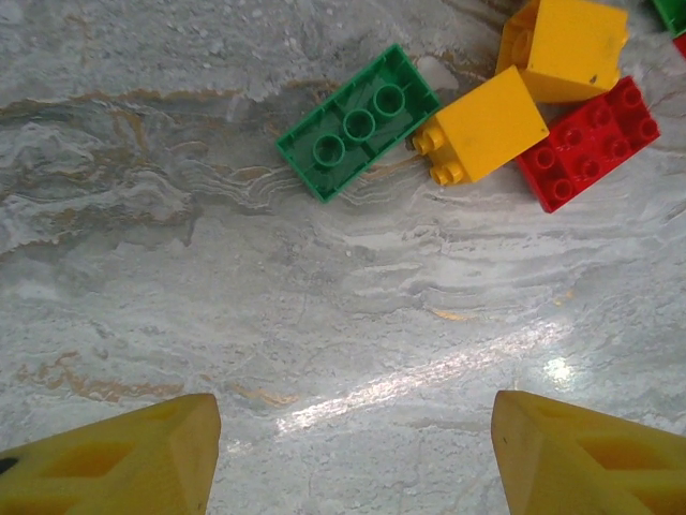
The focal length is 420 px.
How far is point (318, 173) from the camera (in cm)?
18.1
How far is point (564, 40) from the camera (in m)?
0.17
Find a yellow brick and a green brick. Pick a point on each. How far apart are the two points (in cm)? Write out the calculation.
Yellow brick: pixel (489, 126), depth ~ 16.7 cm
Green brick: pixel (387, 101), depth ~ 17.7 cm
Difference in the image plane ~ 4.2 cm
Depth difference = 17.7 - 16.7 = 1.0 cm
Straight-line distance = sqrt(difference in the image plane**2 + depth difference**2) = sqrt(4.2**2 + 1.0**2) = 4.3 cm
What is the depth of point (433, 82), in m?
0.19
